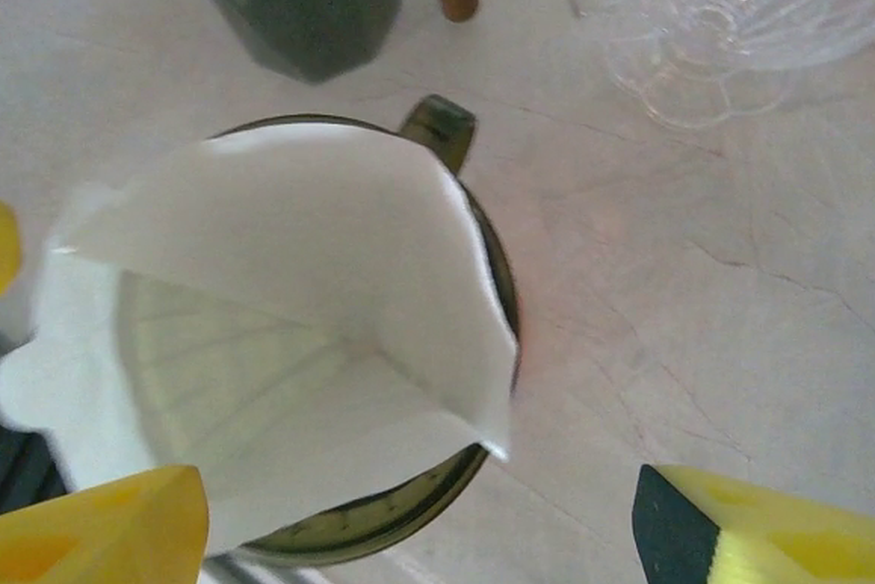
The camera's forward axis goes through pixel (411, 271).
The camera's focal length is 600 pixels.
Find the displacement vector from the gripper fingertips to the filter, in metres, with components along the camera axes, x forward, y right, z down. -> (0.075, -0.038, -0.031)
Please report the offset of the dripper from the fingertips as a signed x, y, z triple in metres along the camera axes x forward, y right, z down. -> (0.058, 0.006, -0.073)
